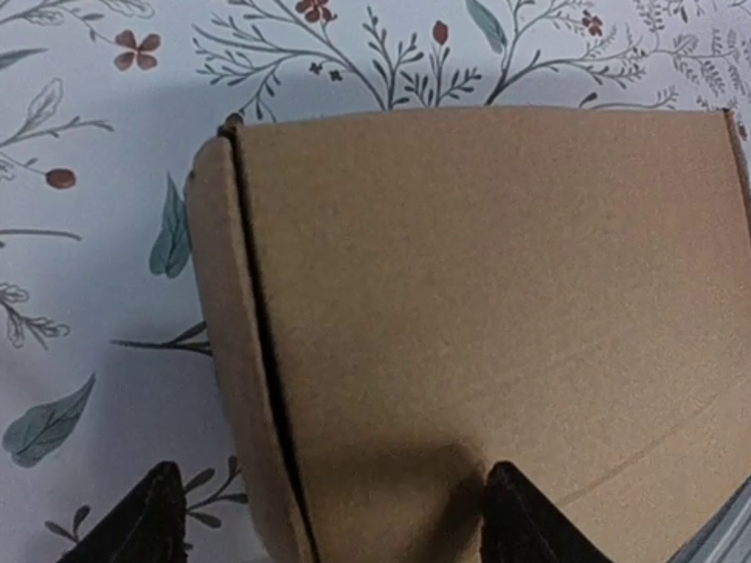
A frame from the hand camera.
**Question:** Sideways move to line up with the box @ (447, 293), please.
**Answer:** I'd say 2.1 cm right.

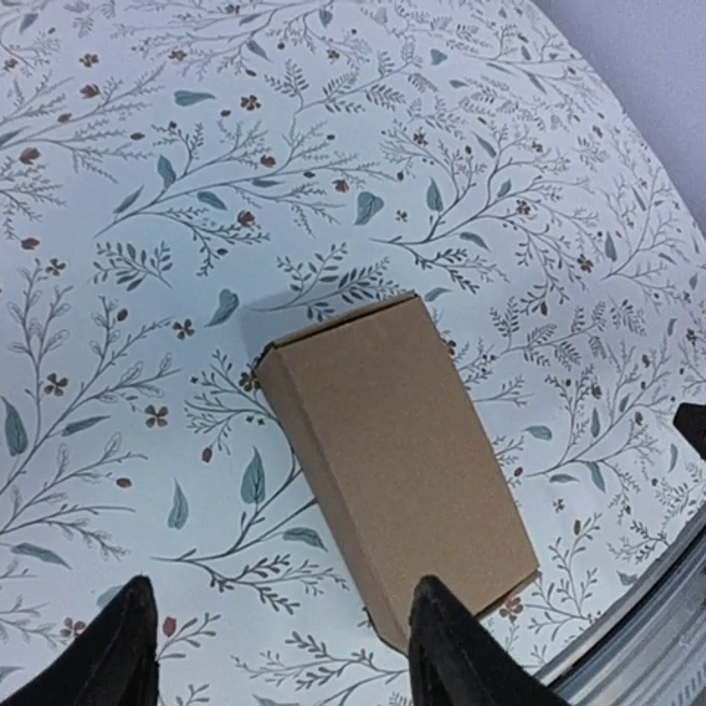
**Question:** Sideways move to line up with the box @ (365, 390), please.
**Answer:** I'd say 4.0 cm right.

